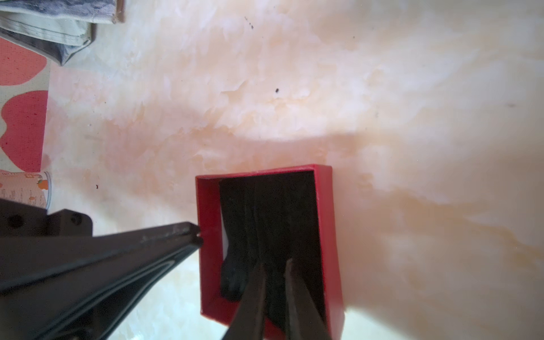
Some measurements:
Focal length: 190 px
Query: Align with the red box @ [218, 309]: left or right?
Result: left
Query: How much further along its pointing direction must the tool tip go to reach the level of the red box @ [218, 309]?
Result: 0.8 cm
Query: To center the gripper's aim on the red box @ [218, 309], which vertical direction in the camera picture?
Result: down
